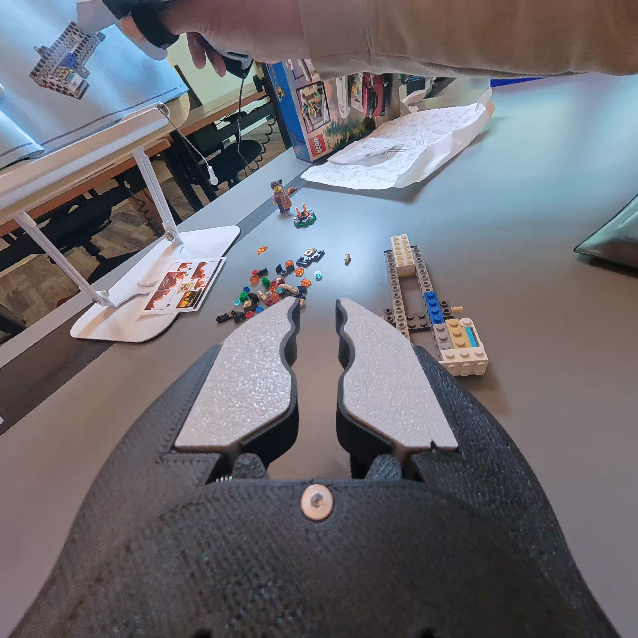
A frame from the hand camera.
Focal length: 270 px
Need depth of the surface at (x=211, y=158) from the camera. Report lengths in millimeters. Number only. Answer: 1971
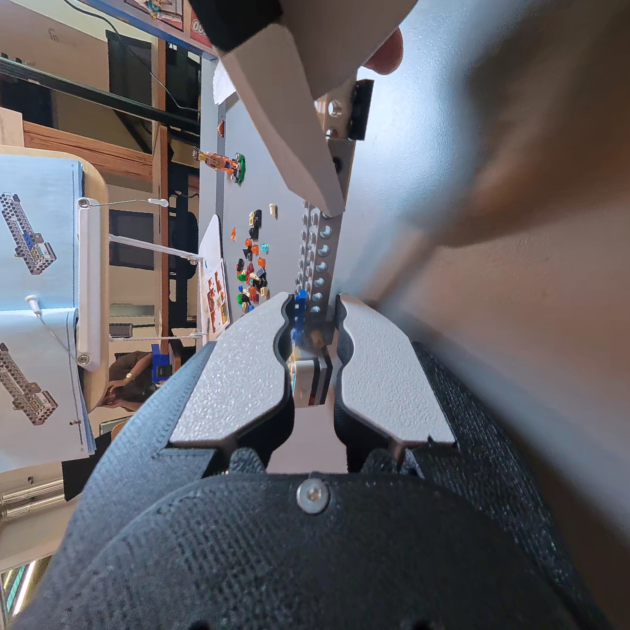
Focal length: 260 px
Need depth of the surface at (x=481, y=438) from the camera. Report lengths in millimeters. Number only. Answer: 64
